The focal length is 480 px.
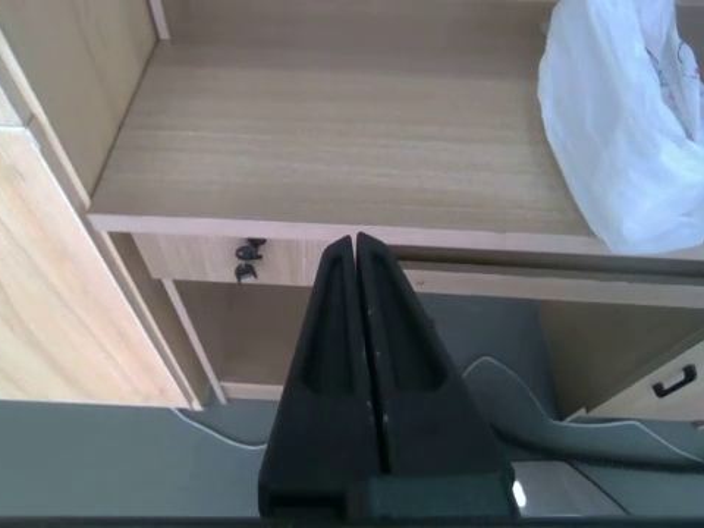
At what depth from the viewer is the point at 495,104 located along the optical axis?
656mm

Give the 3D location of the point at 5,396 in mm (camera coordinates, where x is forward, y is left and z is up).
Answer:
(954, 724, -277)

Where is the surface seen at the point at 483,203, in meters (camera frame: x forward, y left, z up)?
(0.551, -0.140, 0.065)

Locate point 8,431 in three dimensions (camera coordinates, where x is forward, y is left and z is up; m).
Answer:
(1.021, 0.769, -0.376)

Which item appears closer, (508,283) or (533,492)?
(508,283)

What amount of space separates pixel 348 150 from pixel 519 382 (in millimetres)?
847

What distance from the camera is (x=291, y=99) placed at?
2.061 ft

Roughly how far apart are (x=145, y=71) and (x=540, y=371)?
1.05m

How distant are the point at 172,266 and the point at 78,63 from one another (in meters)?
0.24

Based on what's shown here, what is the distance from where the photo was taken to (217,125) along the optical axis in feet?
1.93

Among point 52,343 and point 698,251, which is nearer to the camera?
point 698,251

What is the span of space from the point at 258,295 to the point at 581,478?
2.631 ft

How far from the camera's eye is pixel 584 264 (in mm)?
632

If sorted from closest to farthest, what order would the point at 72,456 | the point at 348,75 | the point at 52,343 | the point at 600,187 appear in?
the point at 600,187 < the point at 348,75 < the point at 52,343 < the point at 72,456

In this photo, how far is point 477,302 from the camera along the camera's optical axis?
1305 mm

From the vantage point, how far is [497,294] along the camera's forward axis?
25.54 inches

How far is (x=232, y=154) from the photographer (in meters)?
0.56

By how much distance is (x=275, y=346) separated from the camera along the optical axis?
1060 mm

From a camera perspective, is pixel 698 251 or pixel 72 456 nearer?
pixel 698 251

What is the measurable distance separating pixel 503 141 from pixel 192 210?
0.38 meters

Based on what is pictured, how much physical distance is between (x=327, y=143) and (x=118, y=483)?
0.86 metres

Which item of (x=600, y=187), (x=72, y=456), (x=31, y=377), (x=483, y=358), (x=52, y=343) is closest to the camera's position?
(x=600, y=187)

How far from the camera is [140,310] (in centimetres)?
67.9
